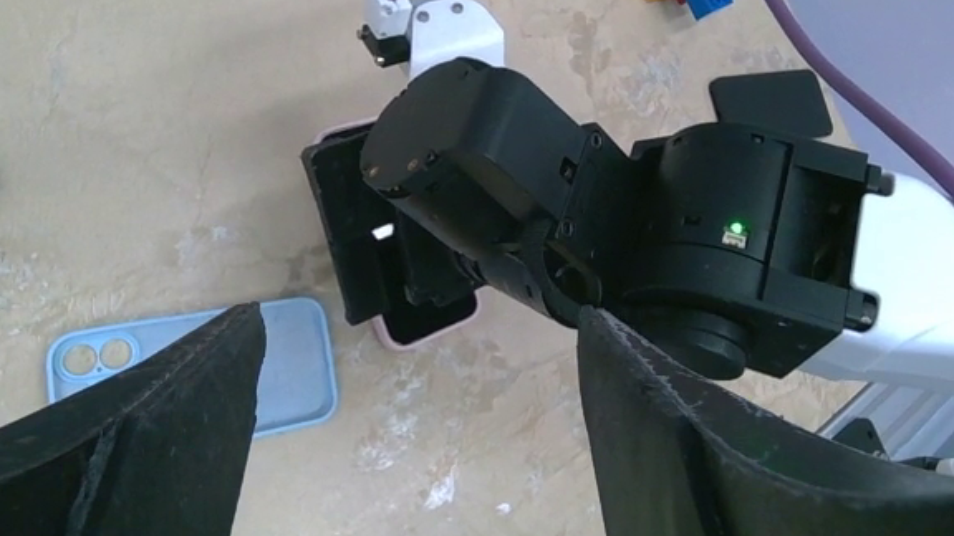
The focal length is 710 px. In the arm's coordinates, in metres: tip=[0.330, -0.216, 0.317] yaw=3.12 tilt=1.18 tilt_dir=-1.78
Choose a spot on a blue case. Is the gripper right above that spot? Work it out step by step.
Blue case: pixel (298, 394)
Going straight down, the gripper lands at: (217, 381)
Gap right in the picture ≈ 0.047 m
Gap up in the picture ≈ -0.006 m
Picture right, in the arm's axes = (cos(yaw), sin(yaw)) = (cos(3.12), sin(3.12)) = (-1.000, 0.022)
Picture up, in the arm's axes = (-sin(yaw), cos(yaw)) = (-0.022, -1.000)
Move = gap right × picture right + gap up × picture up = 0.047 × (-1.000, 0.022) + (-0.006) × (-0.022, -1.000) = (-0.047, 0.007) m
Goal = tip + move = (0.330, -0.216) + (-0.047, 0.007) = (0.283, -0.209) m
Length of the move = √((-0.047)² + 0.007²) = 0.048 m
Lined up (within 0.02 m)? 0.048 ≥ 0.02, so no
